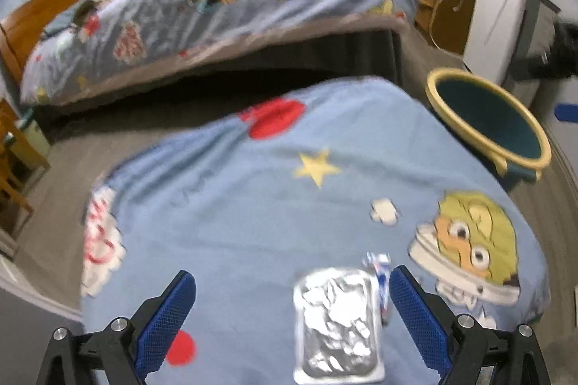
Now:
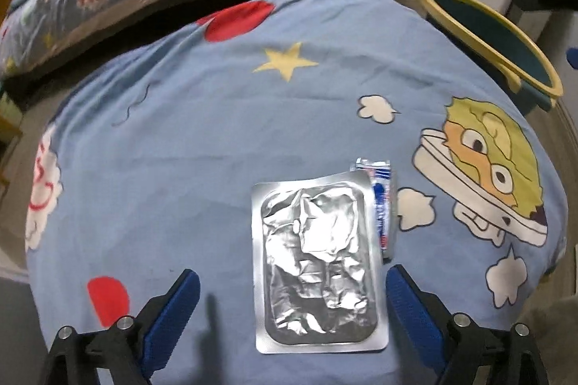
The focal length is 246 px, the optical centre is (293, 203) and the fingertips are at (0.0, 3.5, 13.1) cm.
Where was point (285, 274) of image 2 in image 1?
[318, 333]
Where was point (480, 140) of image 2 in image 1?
[464, 228]
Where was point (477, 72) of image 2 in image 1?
[470, 163]
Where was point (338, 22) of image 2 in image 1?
[357, 125]
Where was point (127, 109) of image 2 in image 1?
[184, 192]
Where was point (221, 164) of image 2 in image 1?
[270, 253]
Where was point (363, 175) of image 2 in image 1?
[371, 266]
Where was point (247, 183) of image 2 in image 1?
[290, 269]
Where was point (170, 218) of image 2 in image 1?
[232, 290]
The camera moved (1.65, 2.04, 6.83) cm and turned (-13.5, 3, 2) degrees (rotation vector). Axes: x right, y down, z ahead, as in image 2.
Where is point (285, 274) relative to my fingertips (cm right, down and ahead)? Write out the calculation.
Match in image 1: (318, 333)
Lens distortion: too large to triangulate
Depth by eye ≈ 12.4 cm
Right of the camera = (x - centre x) · depth / focal length = (285 - 293) · 12.4 / 246 = -0.4 cm
Down from the camera = (y - centre y) · depth / focal length = (274 - 203) · 12.4 / 246 = 3.6 cm
Offset = (right, down, depth) - fingertips = (-0.4, 3.6, 12.4) - (0.0, 3.5, 13.1) = (-0.4, 0.1, -0.7) cm
Would the fingertips close on that exact spot? yes
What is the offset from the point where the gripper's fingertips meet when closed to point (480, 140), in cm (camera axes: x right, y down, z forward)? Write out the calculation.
Match in image 1: (464, 228)
Lens distortion: too large to triangulate
Depth by eye ≈ 15.3 cm
Right of the camera ≈ 15.3 cm
Down from the camera ≈ -5.1 cm
Offset = (right, down, depth) - fingertips = (15.3, -5.1, 15.3) - (0.0, 3.5, 13.1) = (15.3, -8.6, 2.2) cm
Would the fingertips close on that exact spot? no
